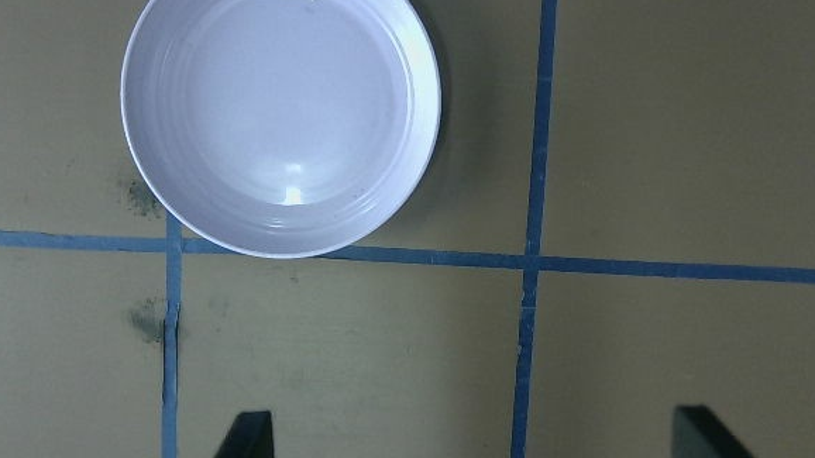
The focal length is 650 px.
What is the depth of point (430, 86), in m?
0.409
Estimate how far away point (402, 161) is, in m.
0.418
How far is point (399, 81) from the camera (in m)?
0.421
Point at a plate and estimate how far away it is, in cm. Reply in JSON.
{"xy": [282, 89], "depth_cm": 42.5}
